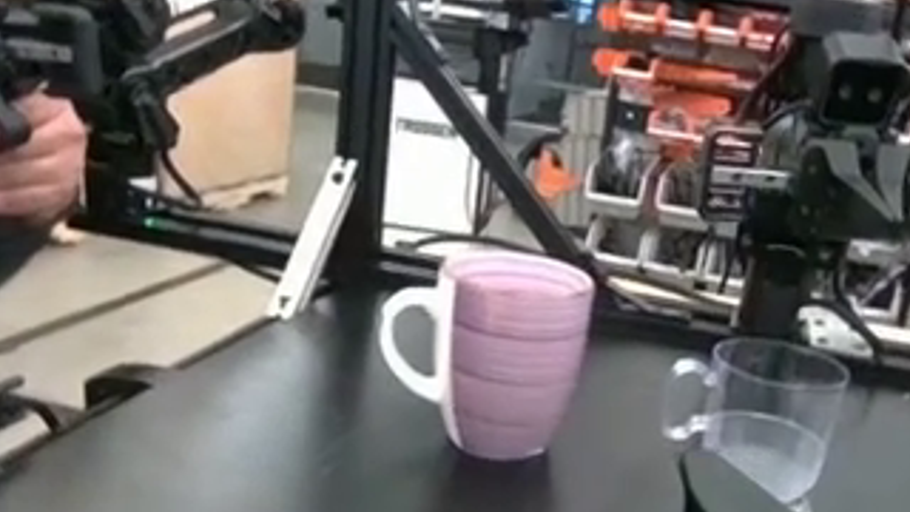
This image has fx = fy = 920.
Operator: With the gripper held still, toward which side of the image should the cup seen at [507, 302] be moved to come in line with it?
Robot: Right.
Operator: Is rightward gripper motion going to take it away from the small handle seen at [419, 297]? Reply YES or NO.
Robot: YES.
